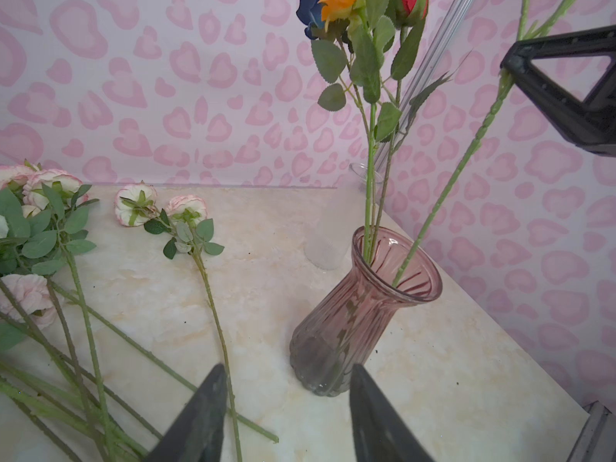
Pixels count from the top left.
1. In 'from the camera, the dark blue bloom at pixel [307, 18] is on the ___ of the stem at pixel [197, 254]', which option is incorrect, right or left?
Left.
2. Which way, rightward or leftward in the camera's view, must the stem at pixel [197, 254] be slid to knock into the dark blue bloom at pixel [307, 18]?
Rightward.
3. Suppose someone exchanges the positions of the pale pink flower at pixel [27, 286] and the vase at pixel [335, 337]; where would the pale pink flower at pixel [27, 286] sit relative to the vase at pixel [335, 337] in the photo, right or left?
Right.
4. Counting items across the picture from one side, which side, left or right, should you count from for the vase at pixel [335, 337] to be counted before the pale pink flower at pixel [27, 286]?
Right.
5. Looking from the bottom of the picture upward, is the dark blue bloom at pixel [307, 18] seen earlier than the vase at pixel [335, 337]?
No.
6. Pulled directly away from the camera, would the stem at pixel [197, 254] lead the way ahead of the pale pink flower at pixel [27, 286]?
Yes.
